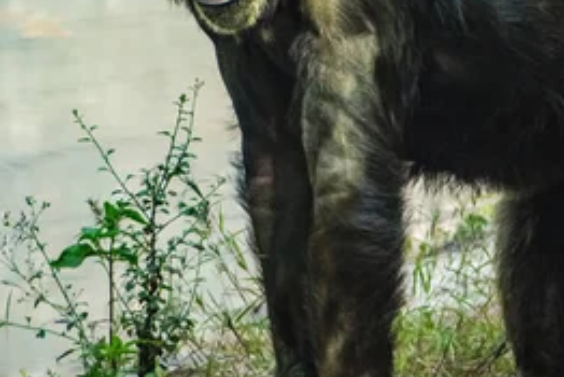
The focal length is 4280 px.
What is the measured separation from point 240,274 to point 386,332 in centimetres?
792

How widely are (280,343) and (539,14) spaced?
131 centimetres

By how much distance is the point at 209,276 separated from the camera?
19.4 metres

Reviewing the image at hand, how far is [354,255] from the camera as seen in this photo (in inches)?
469

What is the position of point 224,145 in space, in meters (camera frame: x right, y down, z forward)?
(-0.29, -0.22, 22.11)

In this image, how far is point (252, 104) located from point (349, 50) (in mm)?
1110

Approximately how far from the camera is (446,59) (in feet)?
41.4

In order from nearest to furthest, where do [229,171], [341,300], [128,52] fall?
1. [341,300]
2. [229,171]
3. [128,52]

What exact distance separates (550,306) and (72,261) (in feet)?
5.69

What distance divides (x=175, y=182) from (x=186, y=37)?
5391 millimetres

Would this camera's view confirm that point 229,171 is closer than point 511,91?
No

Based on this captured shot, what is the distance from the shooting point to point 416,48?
1238 centimetres

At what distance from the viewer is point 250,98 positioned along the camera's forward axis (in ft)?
42.3

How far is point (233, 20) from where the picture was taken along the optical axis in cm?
1225

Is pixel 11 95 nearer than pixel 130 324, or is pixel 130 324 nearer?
pixel 130 324

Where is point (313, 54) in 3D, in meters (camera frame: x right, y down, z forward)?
(0.09, -0.37, 11.93)

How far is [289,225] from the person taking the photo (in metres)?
13.0

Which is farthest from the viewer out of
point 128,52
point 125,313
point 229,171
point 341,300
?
point 128,52

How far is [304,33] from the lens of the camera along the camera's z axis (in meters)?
12.0

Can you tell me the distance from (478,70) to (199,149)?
924 centimetres

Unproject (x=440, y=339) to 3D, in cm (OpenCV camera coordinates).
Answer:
(56, 53, 1507)

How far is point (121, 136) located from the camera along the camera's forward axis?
72.7ft

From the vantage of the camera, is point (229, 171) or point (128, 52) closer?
point (229, 171)
